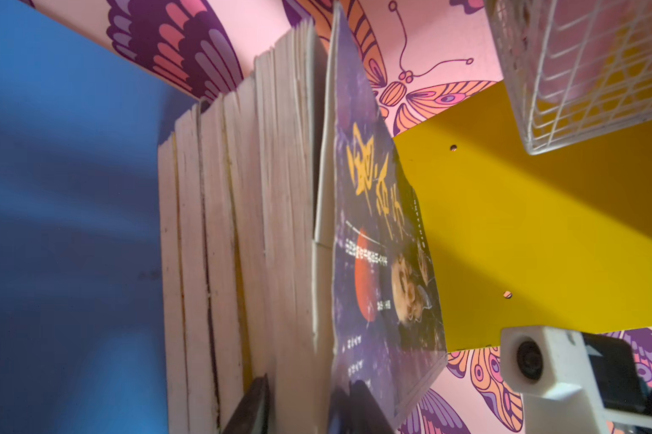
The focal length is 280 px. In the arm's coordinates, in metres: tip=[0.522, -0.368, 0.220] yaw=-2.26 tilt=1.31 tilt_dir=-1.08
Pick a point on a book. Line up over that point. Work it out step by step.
Book: pixel (314, 309)
Spot straight below the gripper: (189, 415)
Offset right in the picture ≈ -0.024 m (measured parallel to the ground, though from here the point appears right of the landing spot)
Offset up in the picture ≈ 0.017 m
Picture right, in the arm's axes = (cos(yaw), sin(yaw)) = (cos(-2.26), sin(-2.26)) = (-0.636, -0.772)
Picture up, in the arm's axes = (-sin(yaw), cos(yaw)) = (0.772, -0.636)
Move = offset right × picture right + offset up × picture up = -0.024 × (-0.636, -0.772) + 0.017 × (0.772, -0.636) = (0.028, 0.008) m
Target = tip + move = (0.522, -0.368) + (0.028, 0.008) = (0.550, -0.360) m
Length of the move = √(0.028² + 0.008²) = 0.029 m
Lined up before moving (within 0.02 m)? 0.029 ≥ 0.02, so no
